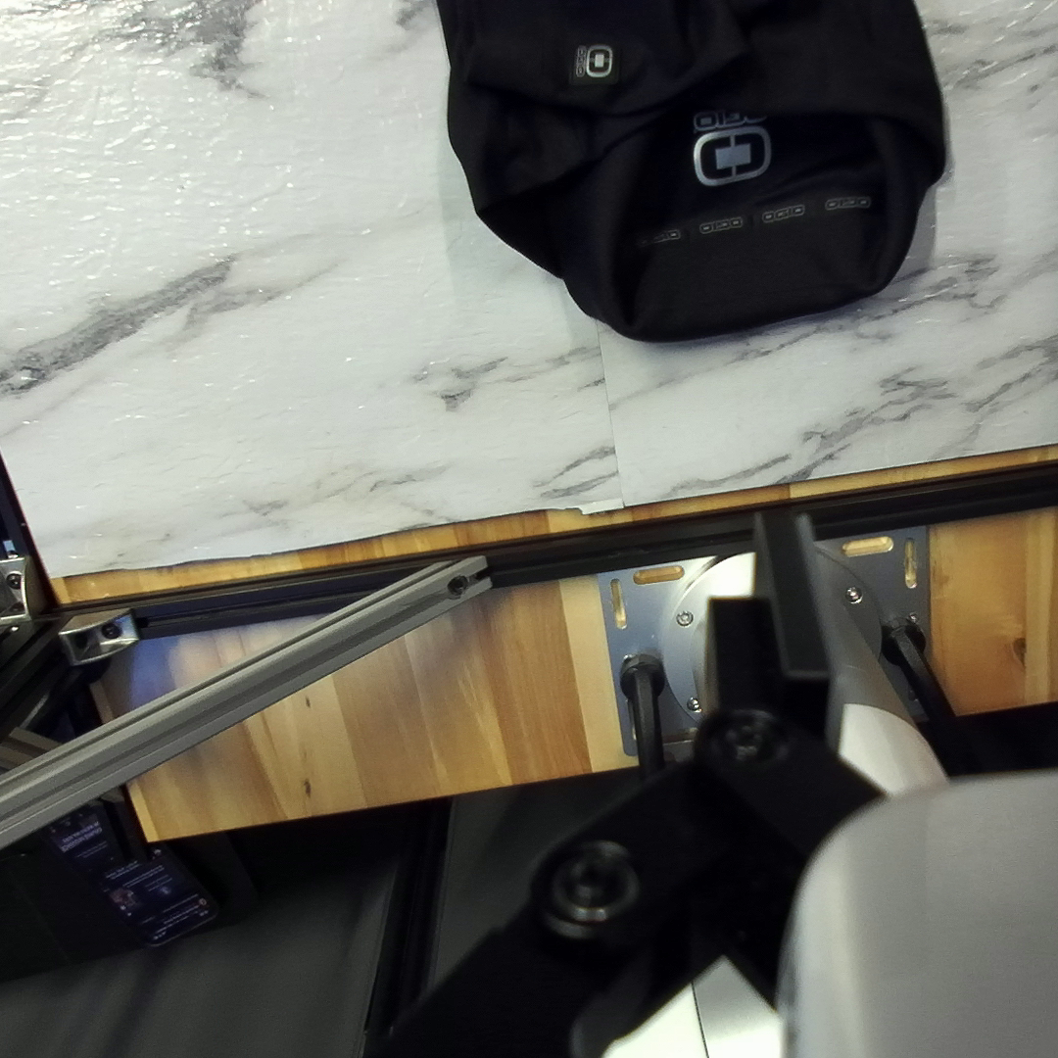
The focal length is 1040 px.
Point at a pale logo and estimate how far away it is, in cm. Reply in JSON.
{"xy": [732, 152], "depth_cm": 48.0}
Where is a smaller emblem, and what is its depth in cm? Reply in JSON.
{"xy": [593, 61], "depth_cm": 44.0}
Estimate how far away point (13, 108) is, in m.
0.463
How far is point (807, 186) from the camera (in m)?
0.487
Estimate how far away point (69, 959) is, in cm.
85.9
